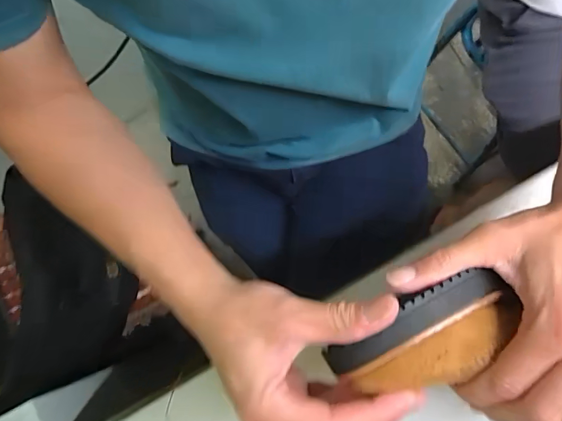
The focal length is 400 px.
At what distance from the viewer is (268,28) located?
276 millimetres

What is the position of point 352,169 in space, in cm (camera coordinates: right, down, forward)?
(9.8, -5.7, 54.8)

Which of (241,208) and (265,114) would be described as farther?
(241,208)

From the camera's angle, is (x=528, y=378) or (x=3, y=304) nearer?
(x=528, y=378)

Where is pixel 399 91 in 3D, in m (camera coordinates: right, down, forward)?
(0.105, -0.105, 0.350)

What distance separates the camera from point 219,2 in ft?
0.83

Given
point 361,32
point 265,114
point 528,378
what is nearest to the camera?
point 528,378

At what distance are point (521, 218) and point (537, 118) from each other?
1.390 feet

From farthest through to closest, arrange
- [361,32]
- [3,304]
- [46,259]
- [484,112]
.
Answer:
[484,112] → [3,304] → [46,259] → [361,32]

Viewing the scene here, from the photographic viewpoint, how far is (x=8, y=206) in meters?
0.48

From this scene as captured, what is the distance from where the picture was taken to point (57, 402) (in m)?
0.40

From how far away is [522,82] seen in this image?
1.948ft

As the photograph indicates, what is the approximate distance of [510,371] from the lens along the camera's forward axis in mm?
230

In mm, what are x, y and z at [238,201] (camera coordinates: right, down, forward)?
(-55, -12, 527)

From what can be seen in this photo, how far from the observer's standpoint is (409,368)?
24.3cm

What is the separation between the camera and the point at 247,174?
52.7cm

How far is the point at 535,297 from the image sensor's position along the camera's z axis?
227 mm

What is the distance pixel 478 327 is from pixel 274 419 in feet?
0.45

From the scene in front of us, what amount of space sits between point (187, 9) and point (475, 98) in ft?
3.86

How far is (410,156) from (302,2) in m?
0.30

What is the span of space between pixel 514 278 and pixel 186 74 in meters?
0.30

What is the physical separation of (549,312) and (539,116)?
467 mm

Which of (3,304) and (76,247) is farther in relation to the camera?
(3,304)
